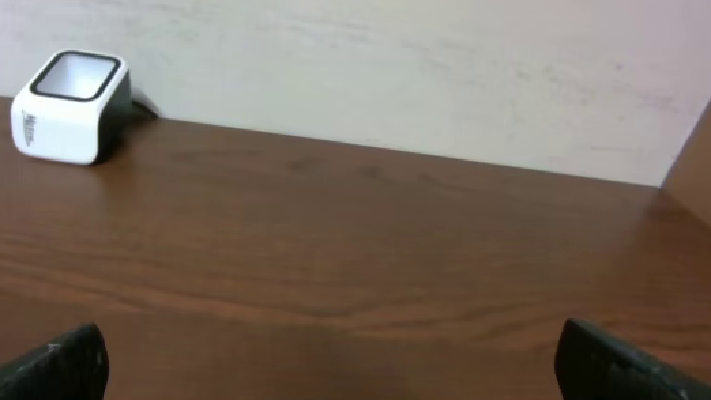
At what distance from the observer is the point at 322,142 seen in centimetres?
58.8

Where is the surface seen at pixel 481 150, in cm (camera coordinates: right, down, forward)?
(17.1, -6.8, 61.7)

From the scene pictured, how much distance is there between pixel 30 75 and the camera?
1.732ft

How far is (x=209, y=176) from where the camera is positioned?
46.5 centimetres

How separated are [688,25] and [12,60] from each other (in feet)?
2.703

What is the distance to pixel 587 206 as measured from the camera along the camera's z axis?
566 millimetres

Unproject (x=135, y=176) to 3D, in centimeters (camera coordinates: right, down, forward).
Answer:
(-22.6, -2.4, 43.8)

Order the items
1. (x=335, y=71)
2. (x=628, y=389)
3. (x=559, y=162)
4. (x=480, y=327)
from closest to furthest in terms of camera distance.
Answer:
(x=628, y=389) → (x=480, y=327) → (x=335, y=71) → (x=559, y=162)

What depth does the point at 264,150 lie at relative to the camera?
21.22 inches

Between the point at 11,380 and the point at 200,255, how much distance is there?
0.299 meters

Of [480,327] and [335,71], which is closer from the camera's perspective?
[480,327]

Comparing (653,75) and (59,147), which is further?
(653,75)

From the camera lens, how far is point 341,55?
540 millimetres

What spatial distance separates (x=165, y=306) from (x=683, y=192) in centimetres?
66.9

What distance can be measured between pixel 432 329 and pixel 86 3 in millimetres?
519

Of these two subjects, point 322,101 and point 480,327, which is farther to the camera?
point 322,101

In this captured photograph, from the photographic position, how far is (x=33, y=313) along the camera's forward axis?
0.897ft

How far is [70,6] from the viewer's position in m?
0.492

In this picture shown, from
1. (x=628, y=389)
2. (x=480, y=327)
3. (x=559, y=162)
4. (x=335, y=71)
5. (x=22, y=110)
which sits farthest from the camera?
(x=559, y=162)

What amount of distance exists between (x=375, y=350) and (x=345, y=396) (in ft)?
0.144

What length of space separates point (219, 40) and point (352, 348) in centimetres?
40.2

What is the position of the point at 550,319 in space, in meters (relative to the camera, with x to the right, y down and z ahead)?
(0.158, 0.097, 0.367)

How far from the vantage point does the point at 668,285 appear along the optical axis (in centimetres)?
44.3
